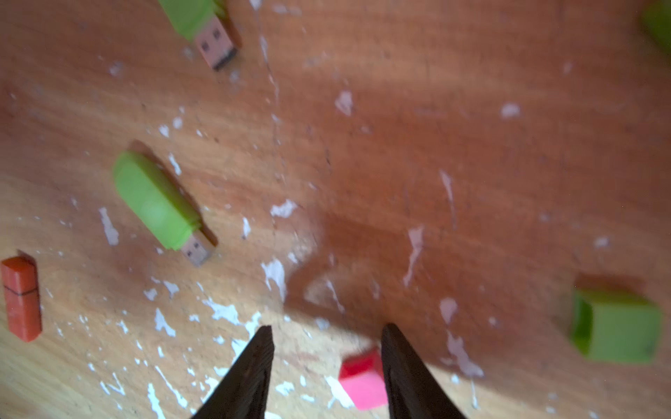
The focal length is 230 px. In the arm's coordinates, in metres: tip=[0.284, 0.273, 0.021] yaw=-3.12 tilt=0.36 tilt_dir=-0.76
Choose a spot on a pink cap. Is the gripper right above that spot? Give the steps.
Pink cap: pixel (362, 379)
Spot straight below the gripper: (334, 325)
Offset right in the picture ≈ 0.014 m
Offset up in the picture ≈ -0.019 m
Picture right, in the arm's axes = (cos(yaw), sin(yaw)) = (cos(-3.12), sin(-3.12)) = (-1.000, -0.022)
Picture up, in the arm's axes = (-sin(yaw), cos(yaw)) = (0.022, -1.000)
Move = offset right * picture right + offset up * picture up = 0.014 * (-1.000, -0.022) + (-0.019) * (0.022, -1.000) = (-0.014, 0.019) m
Goal = tip + move = (0.284, 0.273) + (-0.014, 0.019) = (0.270, 0.292) m
Distance to move = sqrt((-0.014)^2 + 0.019^2) = 0.024 m
Lined up (within 0.02 m)? 0.024 >= 0.02, so no
